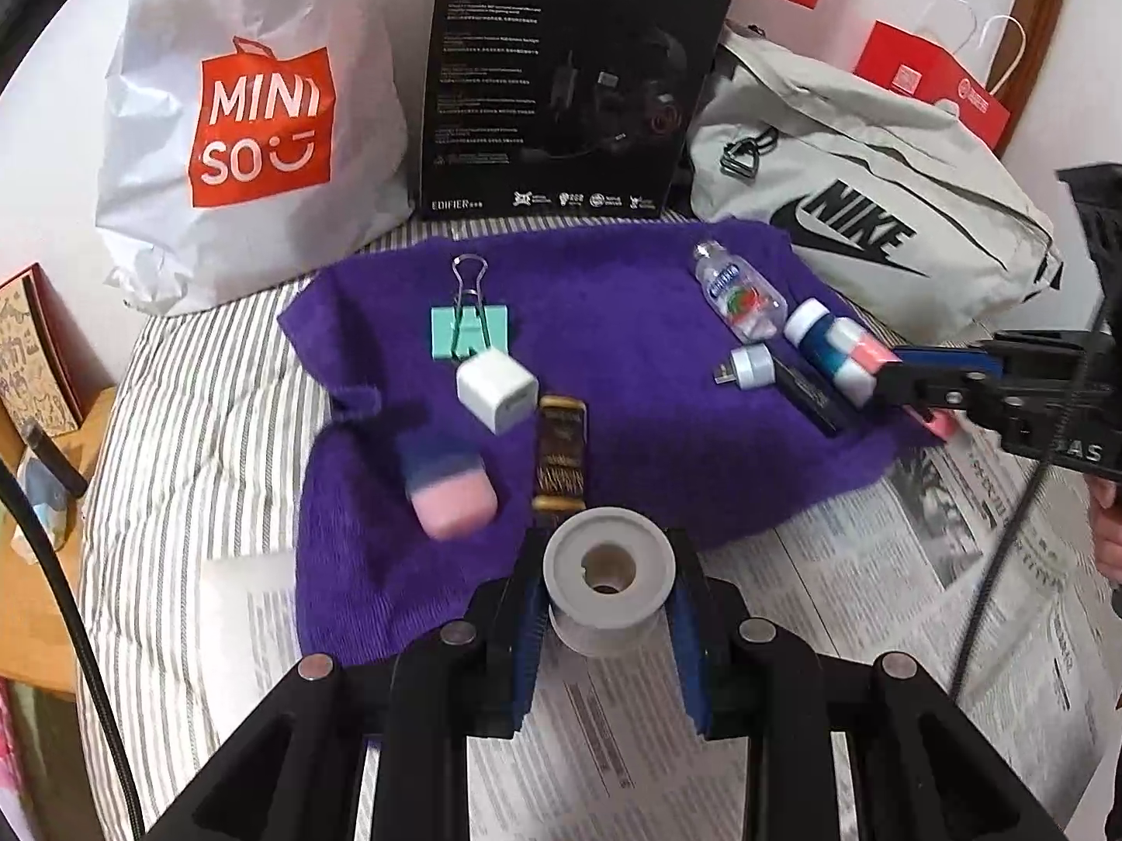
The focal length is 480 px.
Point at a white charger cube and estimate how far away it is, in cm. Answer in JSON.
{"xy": [497, 388], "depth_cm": 20.7}
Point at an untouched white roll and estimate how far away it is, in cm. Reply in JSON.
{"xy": [610, 566], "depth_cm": 10.1}
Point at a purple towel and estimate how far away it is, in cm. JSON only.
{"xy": [614, 325], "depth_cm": 28.8}
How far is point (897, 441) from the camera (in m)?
0.25
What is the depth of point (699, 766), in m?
0.15
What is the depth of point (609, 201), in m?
0.37
